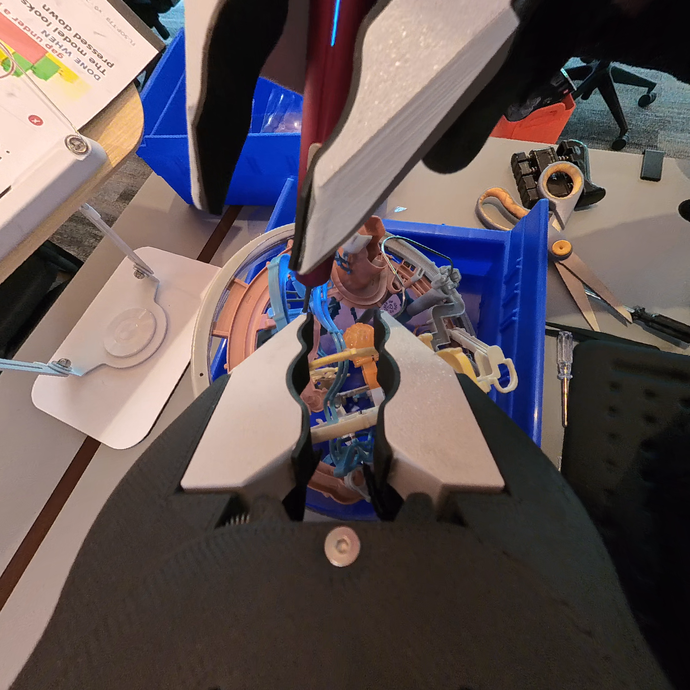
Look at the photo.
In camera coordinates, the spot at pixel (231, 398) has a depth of 3 inches.
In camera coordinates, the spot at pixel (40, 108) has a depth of 7 inches.
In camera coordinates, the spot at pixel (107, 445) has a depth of 12 inches.
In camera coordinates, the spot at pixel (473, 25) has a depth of 2 inches.
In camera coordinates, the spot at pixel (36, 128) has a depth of 7 inches.
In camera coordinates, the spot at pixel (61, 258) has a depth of 43 inches.
